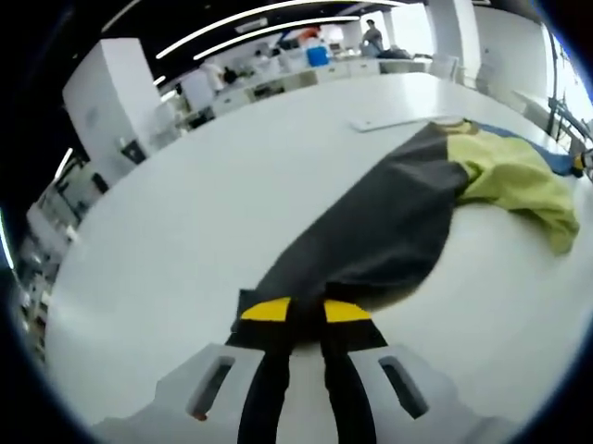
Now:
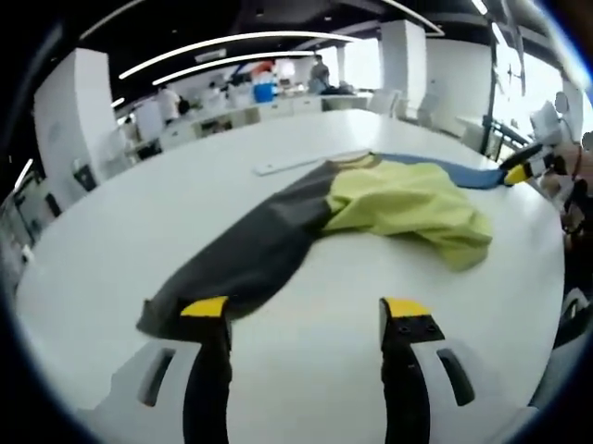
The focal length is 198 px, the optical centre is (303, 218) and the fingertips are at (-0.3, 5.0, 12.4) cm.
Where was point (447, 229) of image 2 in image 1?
[561, 212]
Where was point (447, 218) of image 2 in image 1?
[561, 201]
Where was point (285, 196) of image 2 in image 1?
[400, 157]
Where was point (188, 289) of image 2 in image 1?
[311, 272]
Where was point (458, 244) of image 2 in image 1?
[563, 228]
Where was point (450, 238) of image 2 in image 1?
[559, 221]
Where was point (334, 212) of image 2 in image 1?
[471, 179]
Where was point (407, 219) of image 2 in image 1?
[531, 196]
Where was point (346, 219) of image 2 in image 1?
[480, 188]
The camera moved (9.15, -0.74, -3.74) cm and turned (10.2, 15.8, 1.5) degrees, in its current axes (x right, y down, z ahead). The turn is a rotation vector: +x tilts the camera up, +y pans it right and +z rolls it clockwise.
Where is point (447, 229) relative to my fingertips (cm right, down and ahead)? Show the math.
Match in image 1: (561, 212)
Lens distortion: too large to triangulate
Depth ≈ 16.3 cm
Right of the camera ≈ 14.9 cm
Down from the camera ≈ 1.2 cm
Offset = (right, down, depth) − fingertips = (14.9, 1.2, 16.3) − (-0.3, 5.0, 12.4) = (15.2, -3.8, 3.9) cm
Between the fingers? no
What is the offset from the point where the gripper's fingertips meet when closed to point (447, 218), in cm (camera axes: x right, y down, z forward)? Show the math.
Match in image 1: (561, 201)
Lens distortion: too large to triangulate
Depth ≈ 16.6 cm
Right of the camera ≈ 15.0 cm
Down from the camera ≈ 0.1 cm
Offset = (right, down, depth) − fingertips = (15.0, 0.1, 16.6) − (-0.3, 5.0, 12.4) = (15.3, -4.9, 4.2) cm
Between the fingers? no
